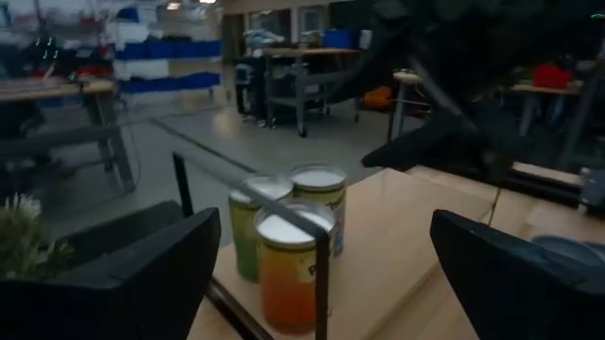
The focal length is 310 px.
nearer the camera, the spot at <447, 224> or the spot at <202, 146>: the spot at <447, 224>
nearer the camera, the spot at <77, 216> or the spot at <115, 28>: the spot at <77, 216>
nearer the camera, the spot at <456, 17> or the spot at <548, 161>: the spot at <456, 17>
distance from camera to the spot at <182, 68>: 431 centimeters
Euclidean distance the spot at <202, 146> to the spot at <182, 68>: 167 centimeters
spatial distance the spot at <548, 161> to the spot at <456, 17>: 278 centimeters
